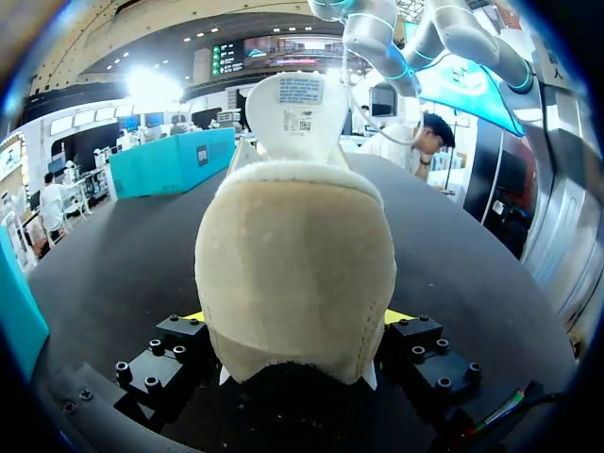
What depth would a depth sensor at the camera report for point x=432, y=290 in inches? -> Point x=432, y=290 sits 6.2 inches from the camera.
How far away does point x=401, y=209 sit from the point where this was shot in inches? -> Point x=401, y=209 is at a depth of 12.7 inches.
For this image, determine the depth of point x=439, y=125. In inches, please. -> The distance between the lens and point x=439, y=125 is 32.3 inches.
